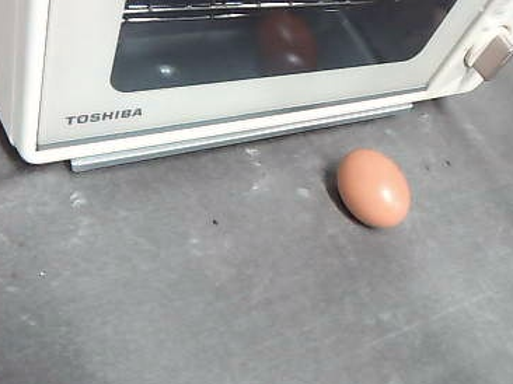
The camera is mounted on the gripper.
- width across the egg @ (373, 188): 2 in
